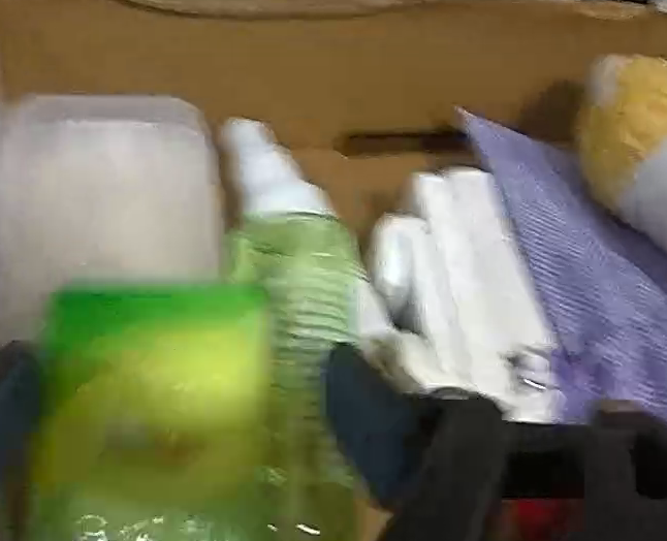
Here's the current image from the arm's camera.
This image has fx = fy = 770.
Query: For this image, determine the depth of the green packet at 151,405. [cm] Just the number.
Result: 15.8
Query: Taking depth into account, what's the distance between the surface at 659,407 and the green packet at 151,405 (cm)? Just the number.
Result: 13.6
Query: Which is closer to where the photo was taken from, the surface at 577,406 or the surface at 480,36?
Result: surface at 577,406
Query: distance from the surface at 480,36 to the surface at 140,506 (cm)? Just the number.
Result: 20.4
